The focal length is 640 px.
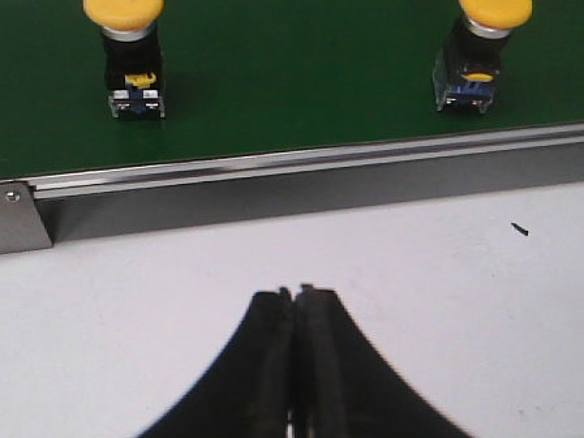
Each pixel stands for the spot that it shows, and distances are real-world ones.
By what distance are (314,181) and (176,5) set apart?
148 millimetres

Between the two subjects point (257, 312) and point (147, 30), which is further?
point (147, 30)

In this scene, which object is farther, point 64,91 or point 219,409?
point 64,91

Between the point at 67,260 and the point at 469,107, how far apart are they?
26.0 centimetres

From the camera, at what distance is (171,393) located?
353 mm

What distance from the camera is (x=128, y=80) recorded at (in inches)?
13.23

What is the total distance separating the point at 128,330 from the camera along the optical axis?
0.369m

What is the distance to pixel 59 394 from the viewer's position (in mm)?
348

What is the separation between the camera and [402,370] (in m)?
0.371

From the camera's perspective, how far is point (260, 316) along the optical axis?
109mm

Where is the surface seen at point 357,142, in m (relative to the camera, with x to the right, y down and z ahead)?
(0.038, -0.044, 0.366)

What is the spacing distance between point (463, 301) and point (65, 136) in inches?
9.98

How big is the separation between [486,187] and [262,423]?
1.305 feet

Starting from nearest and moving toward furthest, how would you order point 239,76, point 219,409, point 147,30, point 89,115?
point 219,409 < point 147,30 < point 89,115 < point 239,76

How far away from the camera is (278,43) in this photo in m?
0.405

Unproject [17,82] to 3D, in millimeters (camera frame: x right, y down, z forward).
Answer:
(-159, -79, 370)

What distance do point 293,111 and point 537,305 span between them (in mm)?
192

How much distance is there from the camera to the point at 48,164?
341mm

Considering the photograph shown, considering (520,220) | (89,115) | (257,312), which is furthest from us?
(520,220)

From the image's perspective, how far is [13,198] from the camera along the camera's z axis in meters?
0.344

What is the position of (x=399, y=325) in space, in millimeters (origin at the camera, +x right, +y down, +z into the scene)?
(64, 63, 386)

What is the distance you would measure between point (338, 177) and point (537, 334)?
0.159 m
